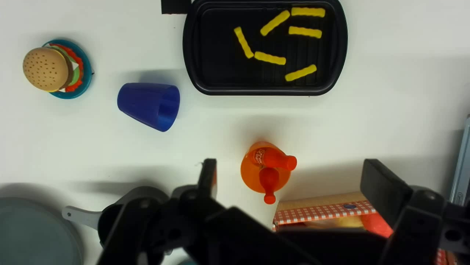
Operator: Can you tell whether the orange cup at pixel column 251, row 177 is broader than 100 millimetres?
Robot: No.
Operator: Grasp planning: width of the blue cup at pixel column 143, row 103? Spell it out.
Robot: Sixty-six millimetres.
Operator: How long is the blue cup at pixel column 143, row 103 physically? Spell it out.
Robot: Ninety-nine millimetres.
